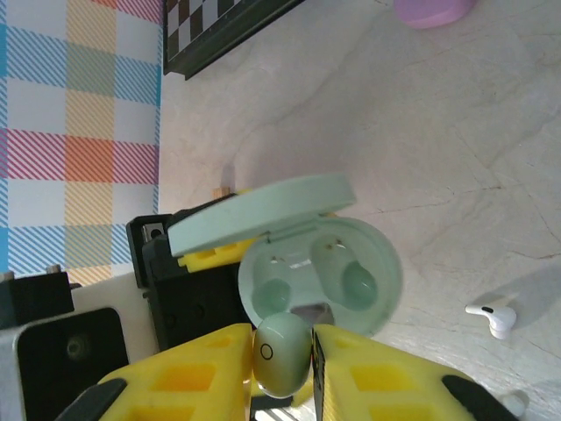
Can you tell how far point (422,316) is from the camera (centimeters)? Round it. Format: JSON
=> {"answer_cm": 29}
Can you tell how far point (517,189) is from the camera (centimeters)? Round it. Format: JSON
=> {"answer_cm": 23}
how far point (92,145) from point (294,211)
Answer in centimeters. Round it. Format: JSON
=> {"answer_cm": 72}
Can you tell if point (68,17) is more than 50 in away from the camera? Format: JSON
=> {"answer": false}
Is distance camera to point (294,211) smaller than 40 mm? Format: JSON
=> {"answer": false}
